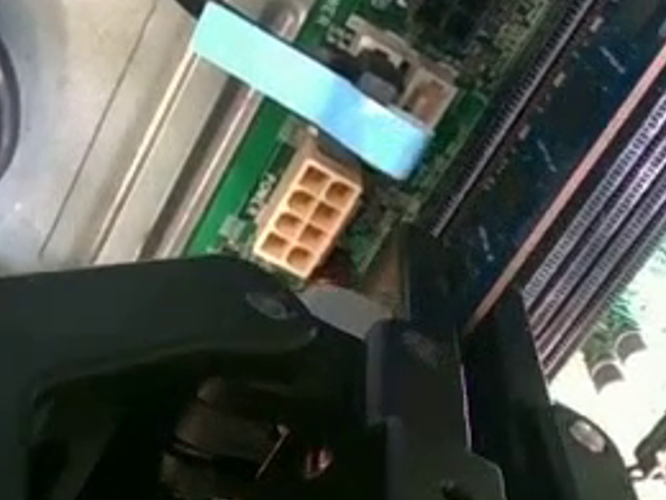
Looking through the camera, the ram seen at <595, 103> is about 12.9 centimeters away.
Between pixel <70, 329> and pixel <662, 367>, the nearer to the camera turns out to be pixel <70, 329>.
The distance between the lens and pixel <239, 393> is 10.6 centimeters.
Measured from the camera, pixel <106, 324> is 9.6 centimeters away.
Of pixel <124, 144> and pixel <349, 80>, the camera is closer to pixel <349, 80>.
